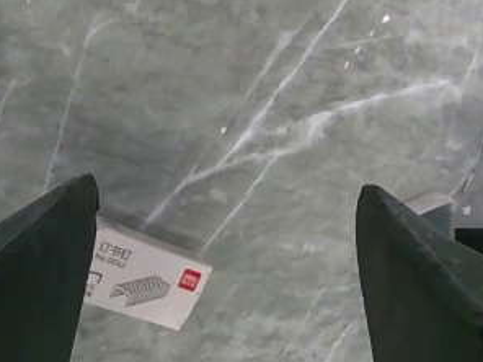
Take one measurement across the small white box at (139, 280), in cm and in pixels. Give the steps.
True span ≈ 3.2 cm
Endpoints: (127, 313), (156, 241)
Apparent span = sqrt((156 - 127)^2 + (313 - 241)^2) = 78 px
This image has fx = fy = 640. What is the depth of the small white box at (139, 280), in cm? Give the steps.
Distance = focal length * true span / apparent span = 640 * 3.2 / 78 = 26.3 cm
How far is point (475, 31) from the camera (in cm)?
33.1
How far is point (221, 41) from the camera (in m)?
0.26
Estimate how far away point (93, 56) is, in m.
0.24
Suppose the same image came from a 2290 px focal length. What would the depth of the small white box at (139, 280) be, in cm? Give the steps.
Distance = focal length * true span / apparent span = 2290 * 3.2 / 78 = 93.9 cm
